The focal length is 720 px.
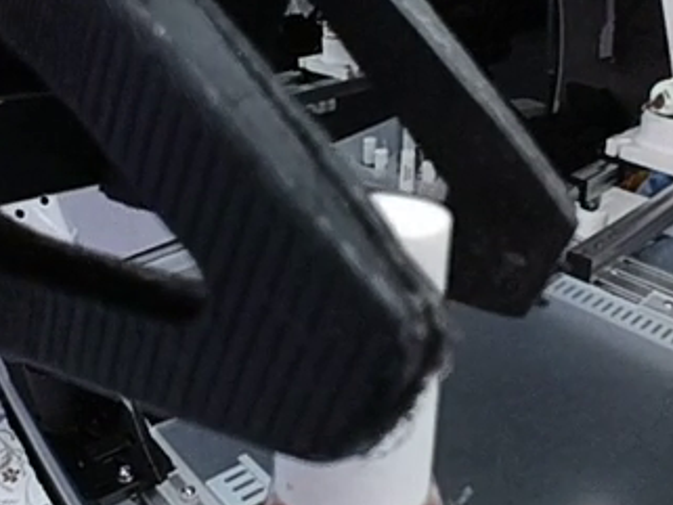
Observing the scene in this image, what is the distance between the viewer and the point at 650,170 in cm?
87.0

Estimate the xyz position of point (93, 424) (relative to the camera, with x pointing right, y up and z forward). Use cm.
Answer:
(-18.0, -13.0, 50.2)

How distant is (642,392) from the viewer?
1.721ft

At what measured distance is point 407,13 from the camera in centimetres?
8.0

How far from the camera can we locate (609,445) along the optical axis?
1.574ft

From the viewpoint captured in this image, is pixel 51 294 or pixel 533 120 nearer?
pixel 51 294

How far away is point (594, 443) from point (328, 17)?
472mm

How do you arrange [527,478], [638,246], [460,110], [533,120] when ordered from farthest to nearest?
1. [533,120]
2. [638,246]
3. [527,478]
4. [460,110]

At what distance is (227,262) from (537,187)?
4.1cm

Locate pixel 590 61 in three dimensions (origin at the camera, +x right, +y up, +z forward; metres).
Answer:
(0.580, 0.428, 1.519)

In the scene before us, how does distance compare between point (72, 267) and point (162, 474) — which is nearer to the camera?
point (72, 267)

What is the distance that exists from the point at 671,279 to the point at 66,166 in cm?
68.1

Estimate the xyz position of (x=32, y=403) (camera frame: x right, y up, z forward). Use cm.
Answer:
(-24.4, -12.5, 53.4)

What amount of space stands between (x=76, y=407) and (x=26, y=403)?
78 millimetres

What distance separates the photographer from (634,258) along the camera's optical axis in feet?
2.399

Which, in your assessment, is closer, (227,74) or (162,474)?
(227,74)

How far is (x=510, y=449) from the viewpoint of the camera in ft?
1.596

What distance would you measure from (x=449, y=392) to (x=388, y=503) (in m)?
0.495

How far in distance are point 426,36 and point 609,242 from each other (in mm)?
683

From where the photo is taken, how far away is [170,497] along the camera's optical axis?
459mm

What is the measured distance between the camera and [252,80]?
0.048 metres

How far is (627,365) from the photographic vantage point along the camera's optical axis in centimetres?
55.7

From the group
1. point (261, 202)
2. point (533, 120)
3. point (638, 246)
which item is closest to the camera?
point (261, 202)
